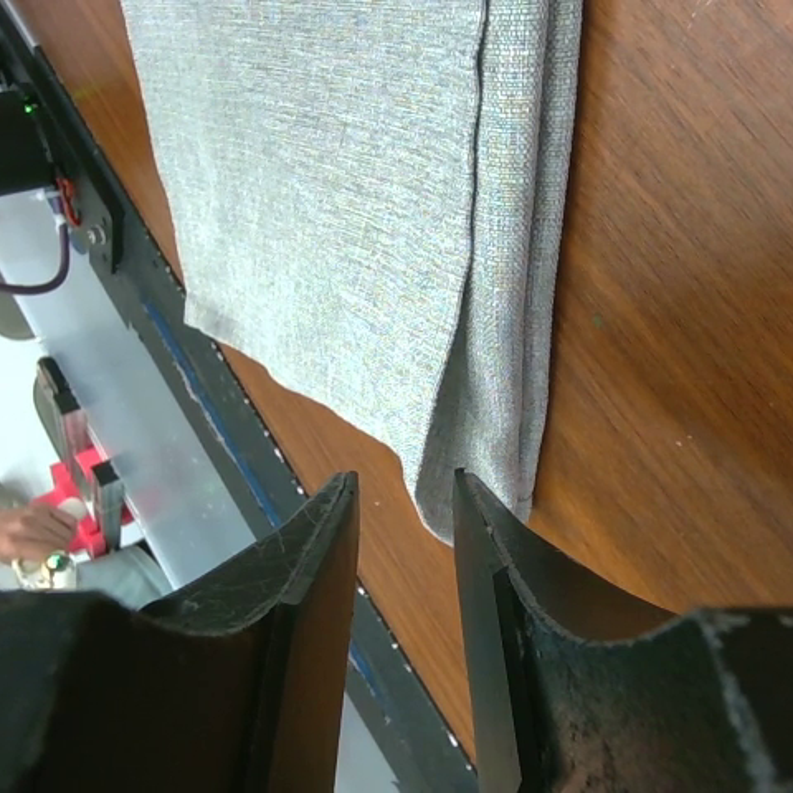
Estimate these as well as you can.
the grey cloth located at (360, 156) distance along gripper axis: 4.1 inches
gripper lateral delta to the grey cloth located at (360, 156): 0.5 inches left
